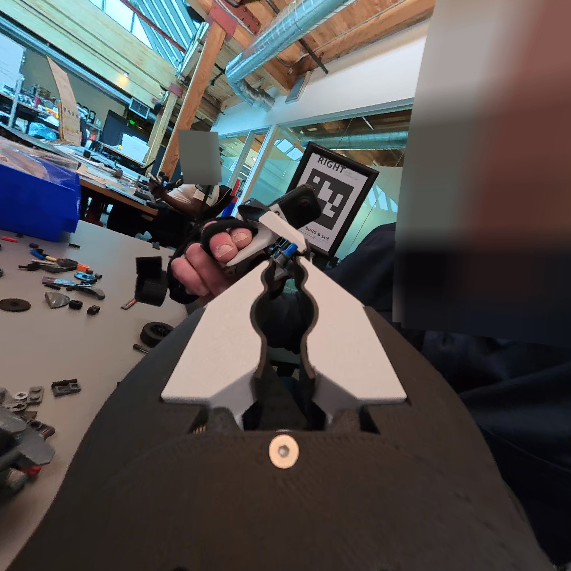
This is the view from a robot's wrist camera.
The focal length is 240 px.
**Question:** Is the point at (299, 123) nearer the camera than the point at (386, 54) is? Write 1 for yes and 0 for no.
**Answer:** 0

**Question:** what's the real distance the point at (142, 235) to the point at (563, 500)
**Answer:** 3.03 m

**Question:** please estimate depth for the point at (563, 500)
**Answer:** 0.19 m

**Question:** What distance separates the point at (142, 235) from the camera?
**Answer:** 2.57 m

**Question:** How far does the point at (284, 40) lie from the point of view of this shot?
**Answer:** 2.48 m

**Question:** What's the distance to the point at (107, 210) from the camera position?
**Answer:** 1.99 m

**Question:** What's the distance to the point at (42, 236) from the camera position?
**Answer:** 0.41 m

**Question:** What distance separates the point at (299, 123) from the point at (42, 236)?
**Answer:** 4.02 m

